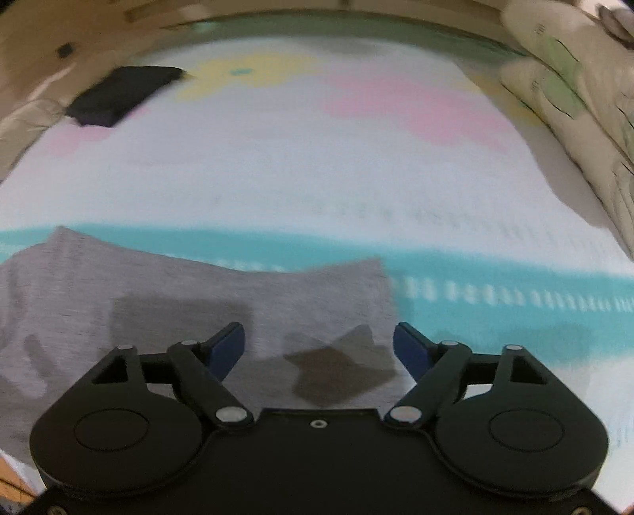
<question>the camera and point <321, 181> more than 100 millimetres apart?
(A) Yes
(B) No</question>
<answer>(A) Yes</answer>
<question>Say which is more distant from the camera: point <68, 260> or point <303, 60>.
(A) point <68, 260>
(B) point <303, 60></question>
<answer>(B) point <303, 60></answer>
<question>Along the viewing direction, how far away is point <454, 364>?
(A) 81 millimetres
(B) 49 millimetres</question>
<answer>(A) 81 millimetres</answer>
